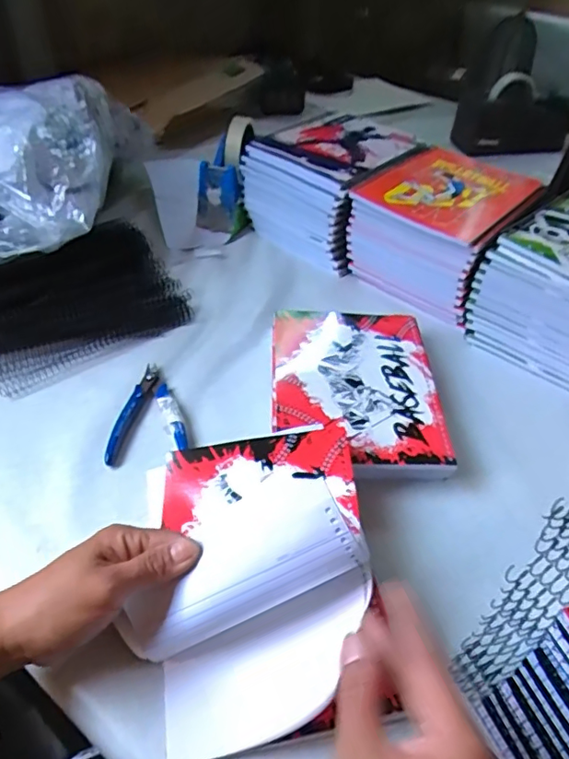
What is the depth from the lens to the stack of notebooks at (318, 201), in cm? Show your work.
Edges: (360, 117), (282, 249)
Actual size parallel to the image plane ≈ 20.5 cm
Size in the image = sqrt((360 - 282)^2 + (249 - 117)^2) = 153 px
Focal length ≈ 540 px
Depth = focal length * actual size / size in the image = 540 * 20.5 / 153 = 72.4 cm
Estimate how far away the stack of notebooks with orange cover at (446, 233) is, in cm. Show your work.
Edges: (349, 267), (544, 186)
Actual size parallel to the image plane ≈ 25.7 cm
Size in the image = sqrt((544 - 349)^2 + (267 - 186)^2) = 211 px
Depth = focal length * actual size / size in the image = 540 * 25.7 / 211 = 65.8 cm
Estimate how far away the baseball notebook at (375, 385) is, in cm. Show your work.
Edges: (271, 401), (440, 401)
Actual size parallel to the image plane ≈ 15.9 cm
Size in the image = 440 - 271 = 169 px
Depth = focal length * actual size / size in the image = 540 * 15.9 / 169 = 50.8 cm
